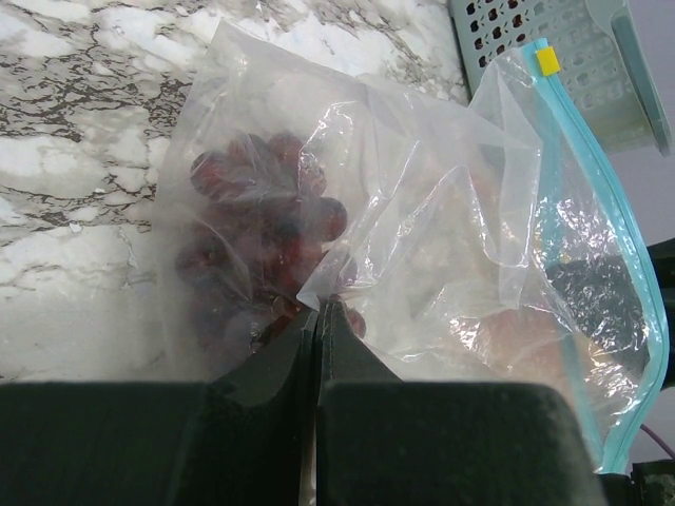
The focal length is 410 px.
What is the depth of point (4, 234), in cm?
13.2
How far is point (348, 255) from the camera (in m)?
0.16
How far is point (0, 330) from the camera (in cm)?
12.7
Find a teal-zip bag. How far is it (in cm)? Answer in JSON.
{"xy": [589, 250], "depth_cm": 21.8}
